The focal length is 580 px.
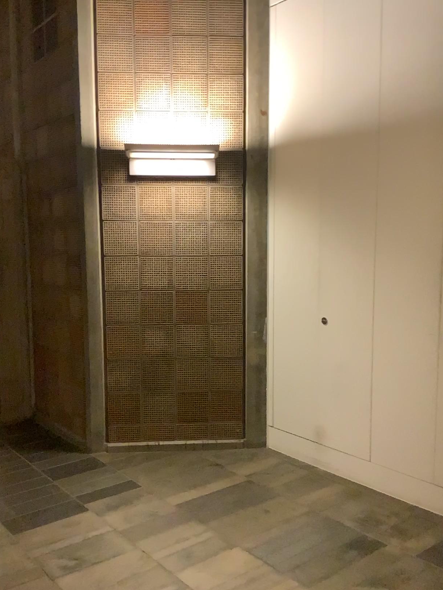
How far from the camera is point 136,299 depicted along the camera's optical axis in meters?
4.20

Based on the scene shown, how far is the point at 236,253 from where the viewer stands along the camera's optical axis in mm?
4235

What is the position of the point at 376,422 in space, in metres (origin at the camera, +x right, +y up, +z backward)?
(0.96, -0.79, -3.57)

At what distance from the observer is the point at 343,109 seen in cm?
363

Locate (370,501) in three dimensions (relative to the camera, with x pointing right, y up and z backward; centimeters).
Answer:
(88, -122, -341)

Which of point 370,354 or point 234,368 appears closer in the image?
point 370,354

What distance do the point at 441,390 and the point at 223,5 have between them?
2928mm

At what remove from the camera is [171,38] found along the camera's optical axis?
404 cm

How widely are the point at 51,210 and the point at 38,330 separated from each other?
1.03 meters

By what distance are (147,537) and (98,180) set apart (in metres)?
2.40

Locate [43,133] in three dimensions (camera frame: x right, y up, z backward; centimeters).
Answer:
(-140, 126, -456)

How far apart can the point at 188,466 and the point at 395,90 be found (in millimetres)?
2721

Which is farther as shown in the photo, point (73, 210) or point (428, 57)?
point (73, 210)

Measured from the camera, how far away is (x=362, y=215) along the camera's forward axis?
3572mm

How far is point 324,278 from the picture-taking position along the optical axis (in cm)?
384

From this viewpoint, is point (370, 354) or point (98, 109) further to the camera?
point (98, 109)

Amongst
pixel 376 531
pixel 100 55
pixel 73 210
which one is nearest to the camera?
pixel 376 531

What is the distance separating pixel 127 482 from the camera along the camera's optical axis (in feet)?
12.1

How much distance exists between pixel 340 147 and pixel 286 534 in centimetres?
232

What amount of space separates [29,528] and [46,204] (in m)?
2.55

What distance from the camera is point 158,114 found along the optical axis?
161 inches

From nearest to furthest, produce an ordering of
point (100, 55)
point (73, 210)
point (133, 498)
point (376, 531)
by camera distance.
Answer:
point (376, 531), point (133, 498), point (100, 55), point (73, 210)

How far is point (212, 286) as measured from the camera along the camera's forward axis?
424cm
